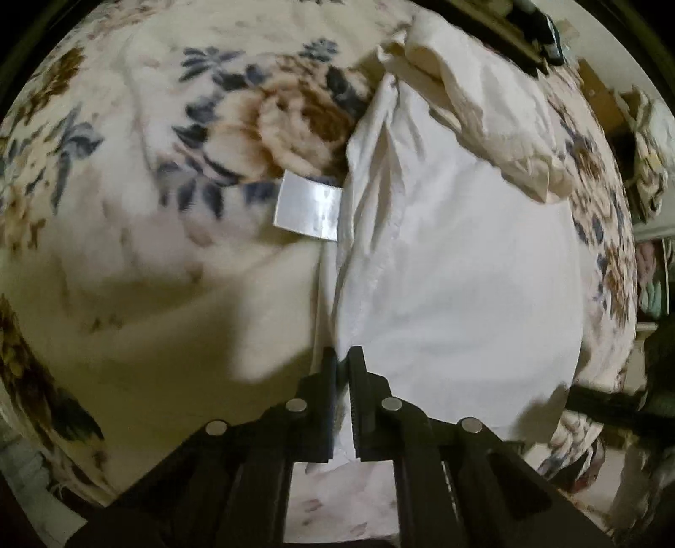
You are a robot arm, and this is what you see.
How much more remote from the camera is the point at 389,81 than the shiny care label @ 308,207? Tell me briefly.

The extra depth of the point at 389,81 over the shiny care label @ 308,207 is 0.026 m.

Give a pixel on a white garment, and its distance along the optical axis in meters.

455,261, 0.173 m

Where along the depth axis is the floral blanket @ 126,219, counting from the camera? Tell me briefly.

In this image, the depth of the floral blanket @ 126,219 is roughly 0.122 m.

